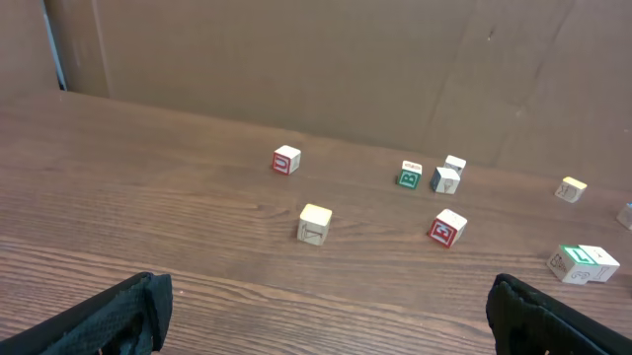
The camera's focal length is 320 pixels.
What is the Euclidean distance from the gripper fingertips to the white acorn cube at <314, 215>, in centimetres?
25.6 centimetres.
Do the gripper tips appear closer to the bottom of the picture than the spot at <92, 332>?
No.
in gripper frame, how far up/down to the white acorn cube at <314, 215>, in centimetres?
Down by 11.9 centimetres.
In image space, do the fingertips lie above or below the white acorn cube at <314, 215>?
Below.
